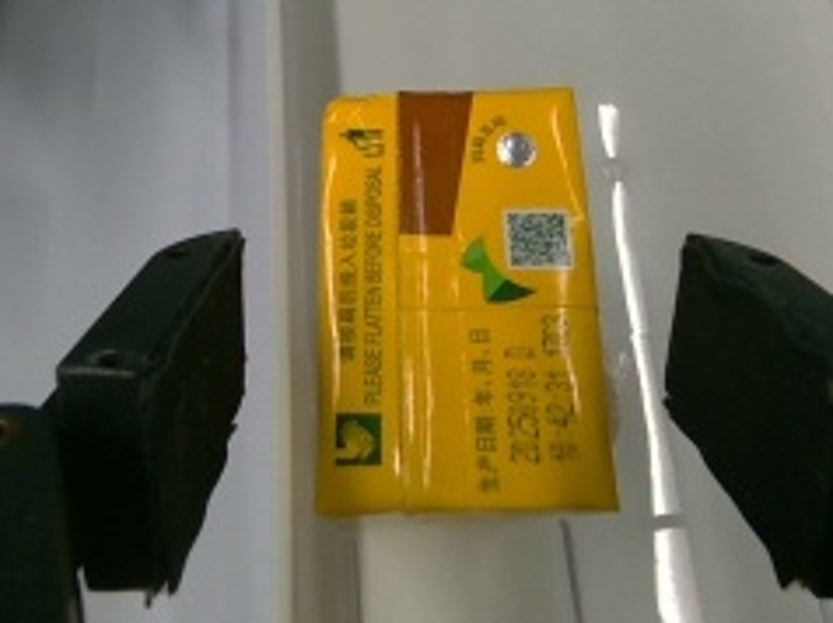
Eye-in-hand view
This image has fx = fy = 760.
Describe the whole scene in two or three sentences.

A yellow drink-style carton with a brown patch, a green shape, a QR code and Chinese and English text rests on a shiny white surface. Two black gripper jaws are open on either side of it. The surroundings are plain and pale, with bright reflections on the white surface to the right.

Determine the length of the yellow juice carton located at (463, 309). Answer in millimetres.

63 millimetres

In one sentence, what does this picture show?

A yellow carton with printed text and a QR code sits on a glossy white surface between two dark gripper jaws.

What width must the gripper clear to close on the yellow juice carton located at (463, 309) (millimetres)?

40 millimetres

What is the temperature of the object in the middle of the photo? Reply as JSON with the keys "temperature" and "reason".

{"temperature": null, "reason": "The temperature can't be told from a photo."}

